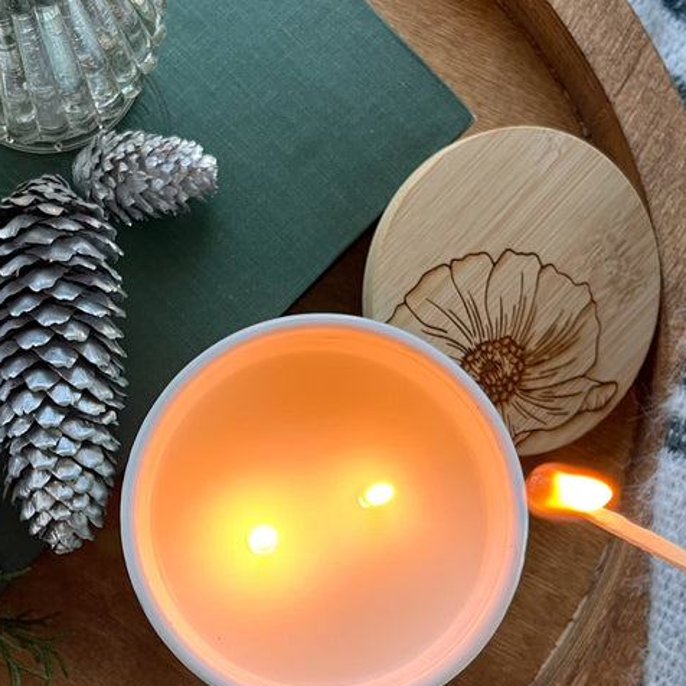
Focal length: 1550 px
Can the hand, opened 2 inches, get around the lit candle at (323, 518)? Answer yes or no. no
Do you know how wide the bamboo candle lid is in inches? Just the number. 3.2
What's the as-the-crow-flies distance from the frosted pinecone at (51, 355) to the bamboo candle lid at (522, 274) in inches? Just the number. 4.9
